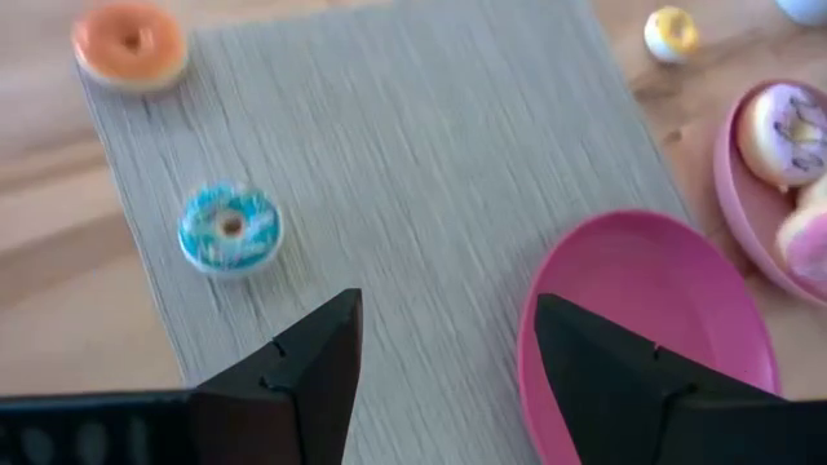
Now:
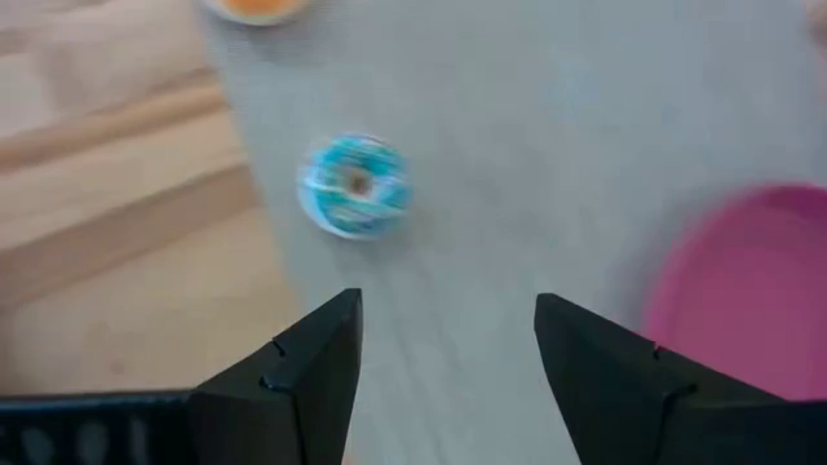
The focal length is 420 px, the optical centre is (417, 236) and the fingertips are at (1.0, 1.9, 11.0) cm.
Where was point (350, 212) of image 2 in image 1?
[223, 250]
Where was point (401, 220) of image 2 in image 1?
[272, 254]
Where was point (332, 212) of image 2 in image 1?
[205, 252]
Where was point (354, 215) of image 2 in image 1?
[226, 253]
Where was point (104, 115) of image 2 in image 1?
out of view
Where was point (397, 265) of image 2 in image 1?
[272, 297]
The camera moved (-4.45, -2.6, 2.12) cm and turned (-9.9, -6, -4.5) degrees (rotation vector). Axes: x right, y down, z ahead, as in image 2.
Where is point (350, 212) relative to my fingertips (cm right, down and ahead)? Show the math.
In image 1: (223, 250)
Lens distortion: small
Corrected for the turn = (223, 250) rotated by (9.9, 6, 4.5) degrees = (274, 165)
Parallax in x = 274 - 350 = -76 px
Pixels from centre = 274 - 417 = -143 px
Depth = (focal length · move right - pixels from centre · move ahead) / parallax = (420 · (-4.45) - (-143) · 2.12) / (-76) = (-1869 - (-303.16)) / (-76) = -1565.84 / (-76) = 20.6 cm
Right of the camera = (x - centre x) · depth / focal length = (350 - 417) · 20.6 / 420 = -3.3 cm
Down from the camera = (y - centre y) · depth / focal length = (212 - 236) · 20.6 / 420 = -1.2 cm
From the fingertips = (right, down, depth) - fingertips = (-3.3, -1.2, 20.6) - (1.0, 1.9, 11.0) = (-4.3, -3.1, 9.6) cm
Between the fingers? no
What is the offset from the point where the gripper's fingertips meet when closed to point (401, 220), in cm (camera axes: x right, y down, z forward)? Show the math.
In image 1: (272, 254)
Lens distortion: small
Corrected for the turn = (272, 254) rotated by (9.9, 6, 4.5) degrees = (320, 172)
Parallax in x = 320 - 401 = -81 px
Pixels from centre = 320 - 417 = -97 px
Depth = (focal length · move right - pixels from centre · move ahead) / parallax = (420 · (-4.45) - (-97) · 2.12) / (-81) = (-1869 - (-205.64)) / (-81) = -1663.36 / (-81) = 20.5 cm
Right of the camera = (x - centre x) · depth / focal length = (401 - 417) · 20.5 / 420 = -0.8 cm
Down from the camera = (y - centre y) · depth / focal length = (220 - 236) · 20.5 / 420 = -0.8 cm
From the fingertips = (right, down, depth) - fingertips = (-0.8, -0.8, 20.5) - (1.0, 1.9, 11.0) = (-1.8, -2.7, 9.5) cm
Between the fingers? no
